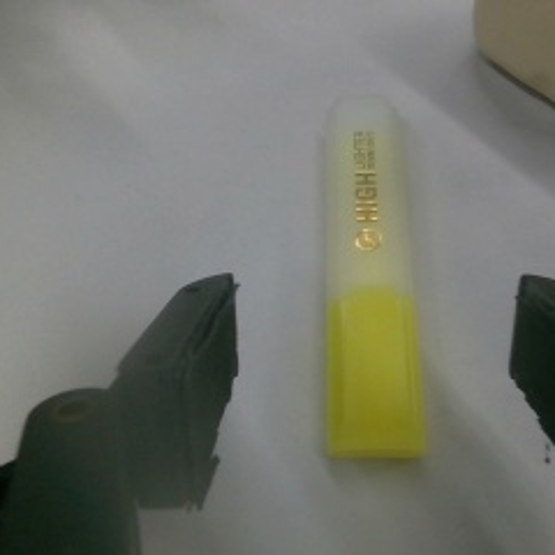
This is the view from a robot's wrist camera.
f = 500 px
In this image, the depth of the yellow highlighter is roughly 14 centimetres.
